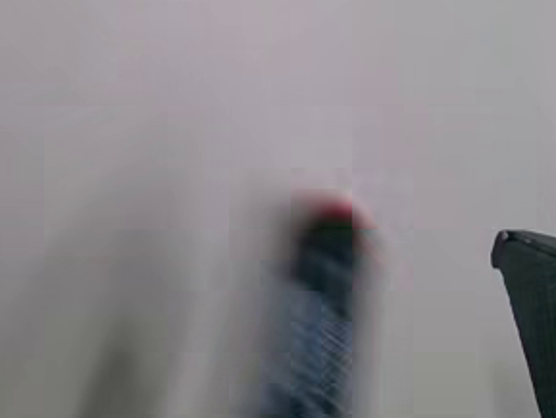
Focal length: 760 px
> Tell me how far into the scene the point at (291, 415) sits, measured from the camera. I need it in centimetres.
13.5 centimetres.
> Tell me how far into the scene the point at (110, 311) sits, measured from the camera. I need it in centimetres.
13.5 centimetres.
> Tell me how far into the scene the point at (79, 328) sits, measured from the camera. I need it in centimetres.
13.1 centimetres.
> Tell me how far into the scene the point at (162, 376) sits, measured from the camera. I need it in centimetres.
13.2 centimetres.
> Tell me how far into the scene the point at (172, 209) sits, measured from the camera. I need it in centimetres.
15.2 centimetres.
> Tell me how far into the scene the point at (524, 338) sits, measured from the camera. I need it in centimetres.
10.0 centimetres.
